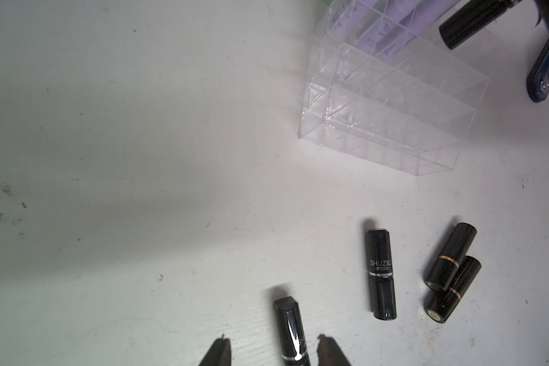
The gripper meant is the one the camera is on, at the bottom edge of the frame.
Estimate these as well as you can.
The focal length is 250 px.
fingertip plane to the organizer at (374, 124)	18.7 centimeters
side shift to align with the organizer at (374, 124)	Right: 9.6 centimeters
